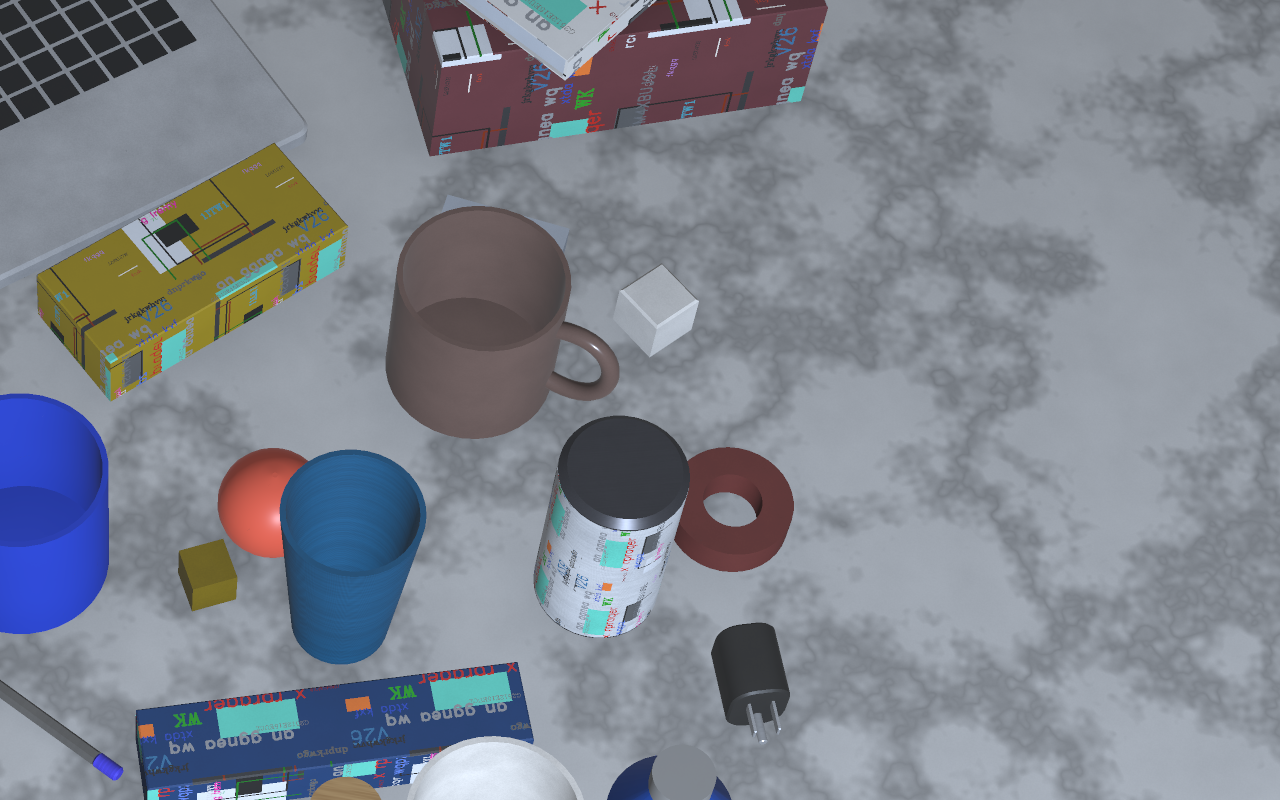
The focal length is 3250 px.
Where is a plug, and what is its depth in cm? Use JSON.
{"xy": [751, 676], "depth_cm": 165.0}
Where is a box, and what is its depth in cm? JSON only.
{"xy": [191, 271], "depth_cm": 173.2}
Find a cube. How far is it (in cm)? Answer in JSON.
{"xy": [655, 310], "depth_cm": 176.9}
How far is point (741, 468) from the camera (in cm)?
173.8
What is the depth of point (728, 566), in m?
1.720
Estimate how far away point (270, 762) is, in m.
1.594
